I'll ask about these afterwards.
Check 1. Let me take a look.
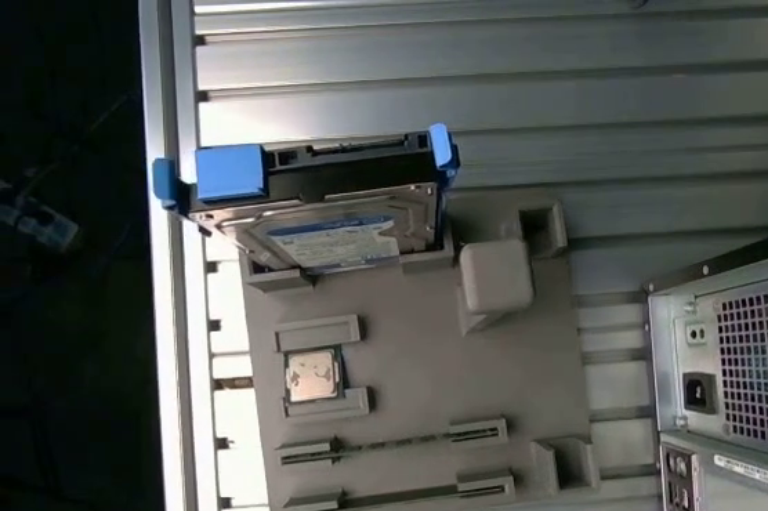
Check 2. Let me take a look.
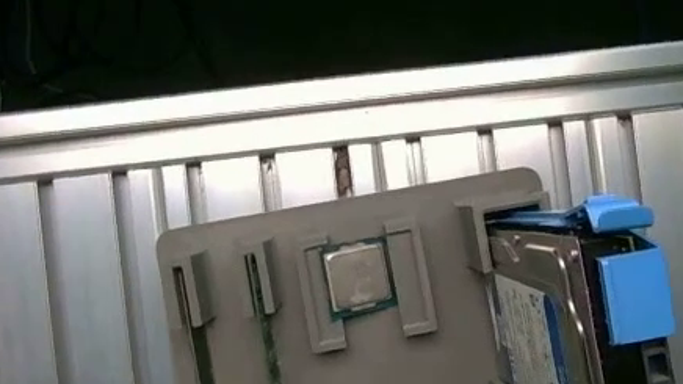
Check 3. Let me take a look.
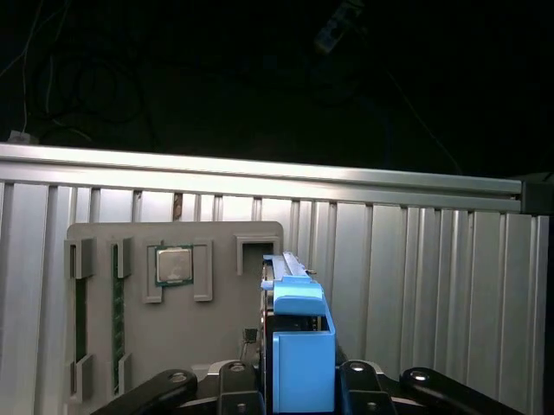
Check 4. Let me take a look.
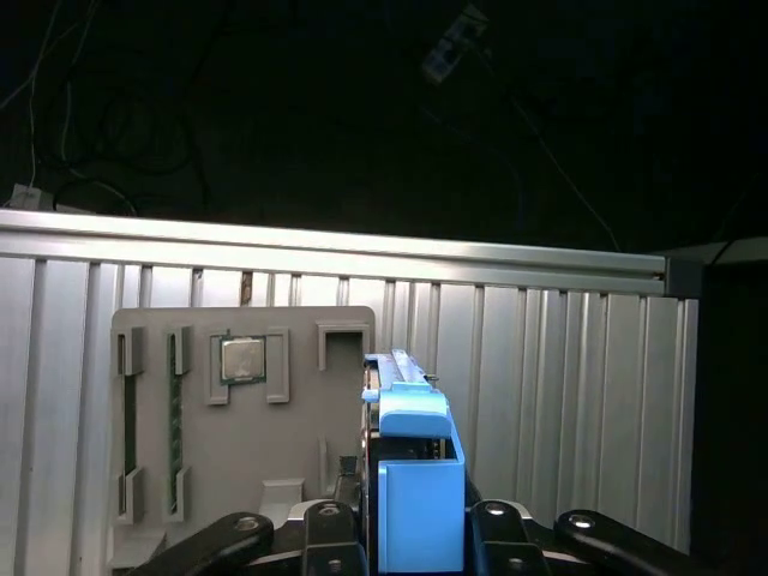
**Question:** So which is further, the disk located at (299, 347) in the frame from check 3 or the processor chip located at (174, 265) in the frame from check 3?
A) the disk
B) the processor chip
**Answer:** B

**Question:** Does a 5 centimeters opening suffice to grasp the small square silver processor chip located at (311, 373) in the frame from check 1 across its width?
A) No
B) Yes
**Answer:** B

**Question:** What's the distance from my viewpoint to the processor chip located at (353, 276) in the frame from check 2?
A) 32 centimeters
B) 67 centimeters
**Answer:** A

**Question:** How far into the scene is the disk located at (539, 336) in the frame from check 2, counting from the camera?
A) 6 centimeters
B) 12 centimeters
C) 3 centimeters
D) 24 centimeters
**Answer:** D

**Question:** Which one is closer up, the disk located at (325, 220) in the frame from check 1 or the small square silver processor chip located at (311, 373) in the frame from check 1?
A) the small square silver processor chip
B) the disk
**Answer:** B

